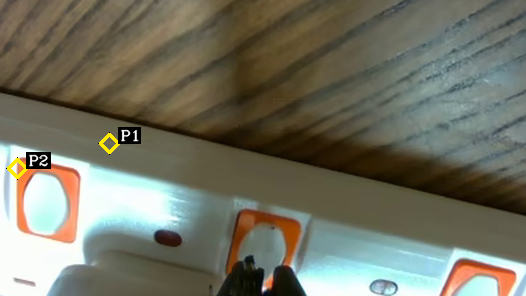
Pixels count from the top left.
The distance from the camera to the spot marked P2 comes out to 0.102 metres.
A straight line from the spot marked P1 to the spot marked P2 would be 0.021 metres long.
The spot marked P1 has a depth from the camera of 0.106 metres.
